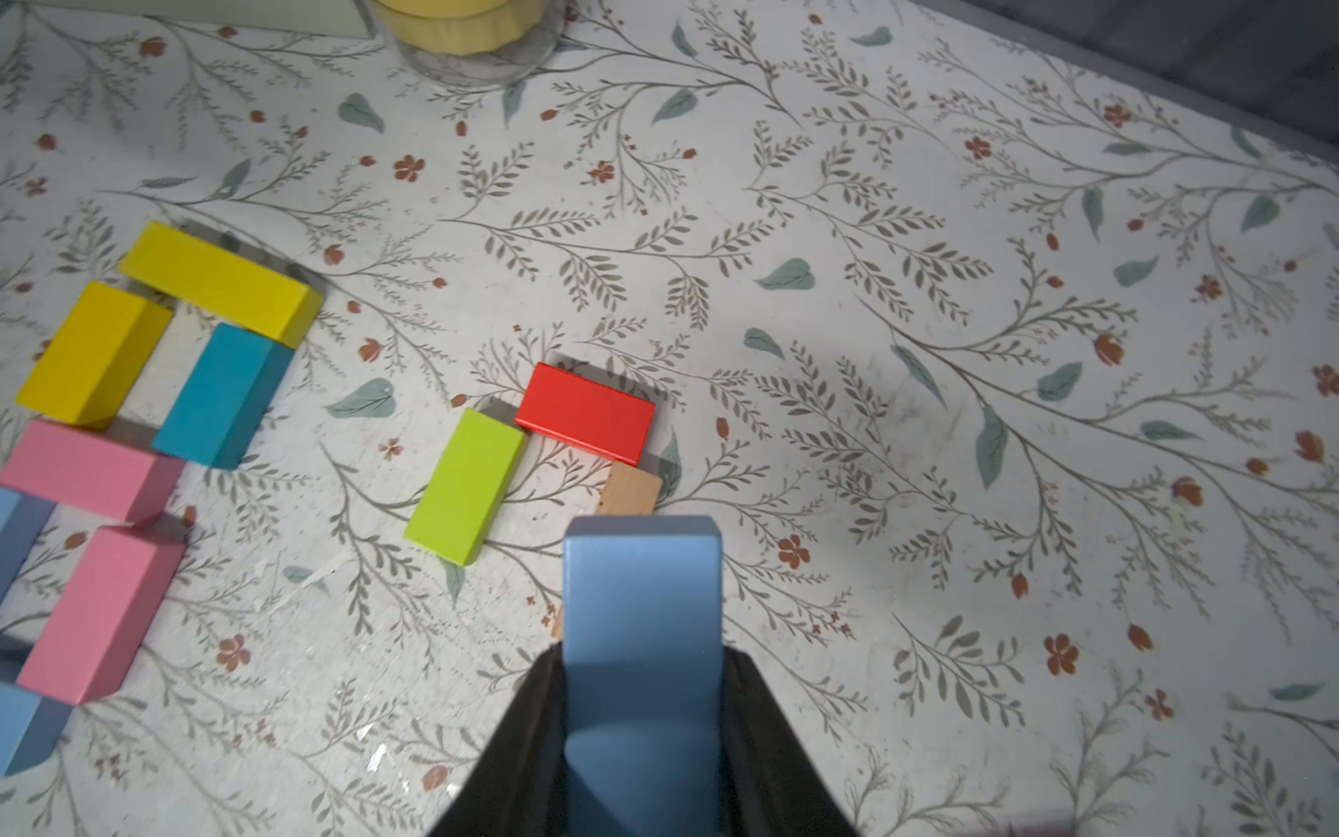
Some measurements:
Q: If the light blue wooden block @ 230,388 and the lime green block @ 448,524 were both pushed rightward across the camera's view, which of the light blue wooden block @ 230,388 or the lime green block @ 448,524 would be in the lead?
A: the lime green block
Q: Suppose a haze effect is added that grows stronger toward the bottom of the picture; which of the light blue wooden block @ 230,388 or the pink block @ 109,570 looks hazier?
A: the pink block
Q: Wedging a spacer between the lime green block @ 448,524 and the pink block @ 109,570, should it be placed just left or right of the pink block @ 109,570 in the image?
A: right
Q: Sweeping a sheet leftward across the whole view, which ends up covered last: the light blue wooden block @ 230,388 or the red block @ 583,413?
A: the light blue wooden block
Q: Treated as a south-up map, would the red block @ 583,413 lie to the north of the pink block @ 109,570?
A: no
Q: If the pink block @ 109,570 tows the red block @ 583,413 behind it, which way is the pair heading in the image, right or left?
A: left
